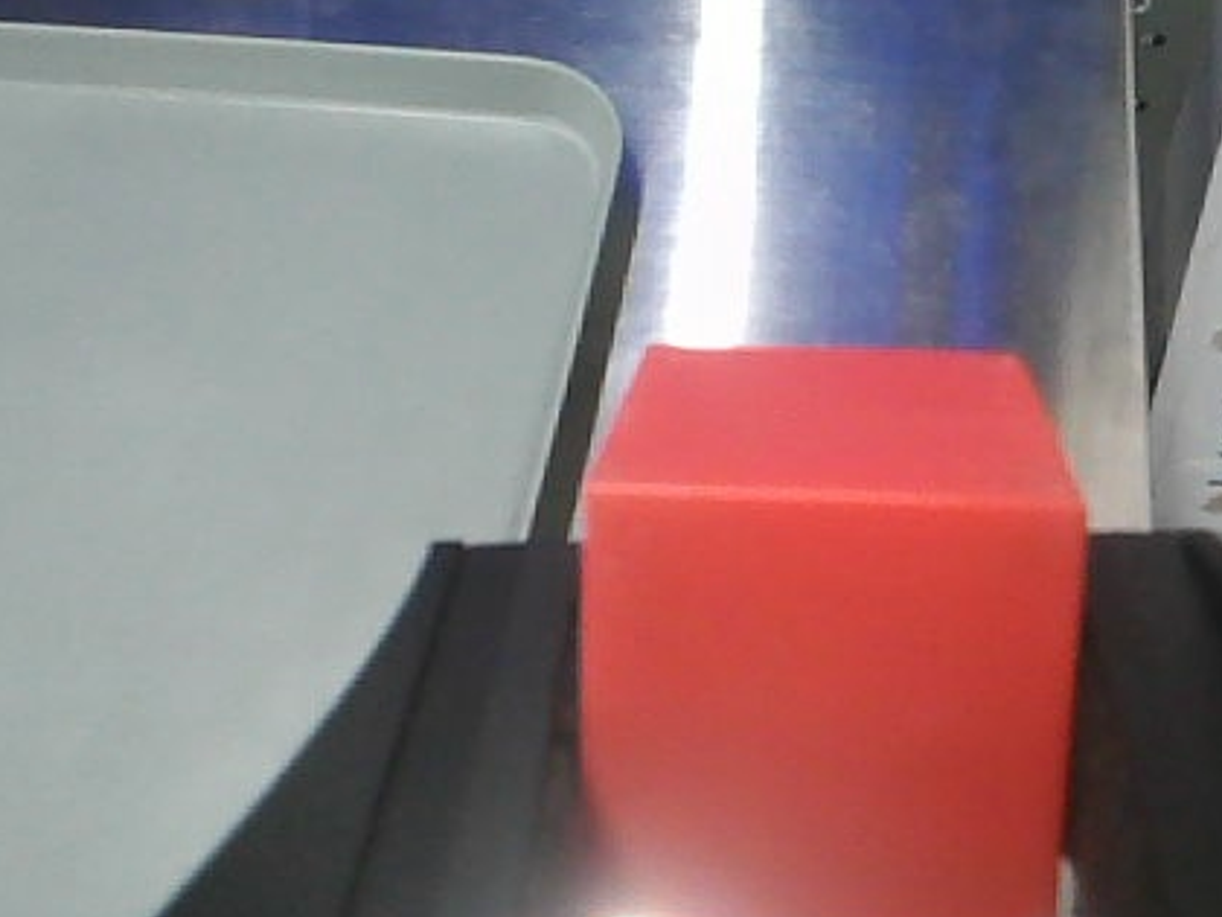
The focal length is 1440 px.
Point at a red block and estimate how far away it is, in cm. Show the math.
Pixel: (836, 563)
Edge pixels: (582, 629), (1073, 651)
Span in pixels = sqrt((1073 - 582)^2 + (651 - 629)^2) = 491 px
True span: about 3.5 cm
Distance from the camera = focal length * true span / span in pixels = 1440 * 3.5 / 491 = 10.3 cm
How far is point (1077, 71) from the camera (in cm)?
41.7
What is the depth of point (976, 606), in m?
0.099
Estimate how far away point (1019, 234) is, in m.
0.382
